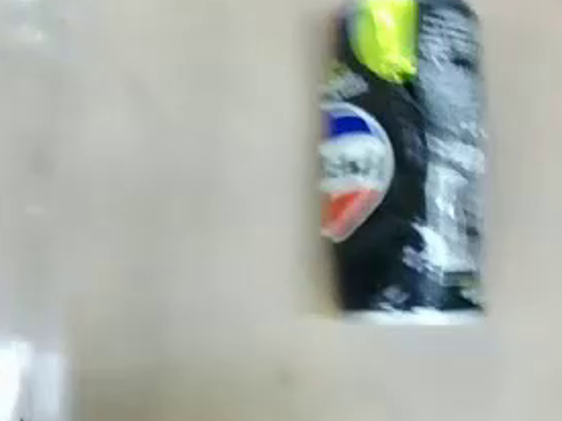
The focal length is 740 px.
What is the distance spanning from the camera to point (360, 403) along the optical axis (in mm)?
269

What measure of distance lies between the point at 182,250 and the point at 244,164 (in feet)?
0.129

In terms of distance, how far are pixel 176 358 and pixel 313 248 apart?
65 millimetres

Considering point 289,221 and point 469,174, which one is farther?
point 289,221

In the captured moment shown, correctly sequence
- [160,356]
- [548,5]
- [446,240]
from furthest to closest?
[548,5], [160,356], [446,240]

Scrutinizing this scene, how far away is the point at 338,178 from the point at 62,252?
0.104m

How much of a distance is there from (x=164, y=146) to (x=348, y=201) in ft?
0.244

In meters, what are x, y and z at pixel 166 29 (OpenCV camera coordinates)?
(-0.043, -0.071, 0.280)

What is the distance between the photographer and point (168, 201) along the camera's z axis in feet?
0.888

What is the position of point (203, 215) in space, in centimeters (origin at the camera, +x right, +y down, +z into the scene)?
(-2.8, 0.2, 27.2)

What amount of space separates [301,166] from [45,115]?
9.9 centimetres

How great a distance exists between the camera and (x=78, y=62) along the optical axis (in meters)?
0.274

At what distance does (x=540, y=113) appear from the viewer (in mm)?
295

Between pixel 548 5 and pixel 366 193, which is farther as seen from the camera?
pixel 548 5

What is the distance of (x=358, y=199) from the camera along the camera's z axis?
0.242 meters

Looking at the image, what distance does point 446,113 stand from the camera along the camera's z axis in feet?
0.789

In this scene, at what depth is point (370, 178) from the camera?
0.241 metres

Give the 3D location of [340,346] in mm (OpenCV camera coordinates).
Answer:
(22, 50, 271)

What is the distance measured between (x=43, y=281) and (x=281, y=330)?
0.089m

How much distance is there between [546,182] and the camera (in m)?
0.291

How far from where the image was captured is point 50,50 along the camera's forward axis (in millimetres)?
274

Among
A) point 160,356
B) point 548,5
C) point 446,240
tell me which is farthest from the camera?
point 548,5

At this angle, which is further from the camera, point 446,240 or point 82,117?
point 82,117
